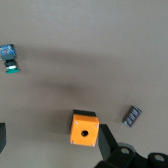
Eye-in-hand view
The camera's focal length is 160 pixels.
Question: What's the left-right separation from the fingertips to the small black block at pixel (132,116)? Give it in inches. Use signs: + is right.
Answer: 8.7

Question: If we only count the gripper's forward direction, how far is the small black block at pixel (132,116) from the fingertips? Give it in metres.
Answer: 0.302

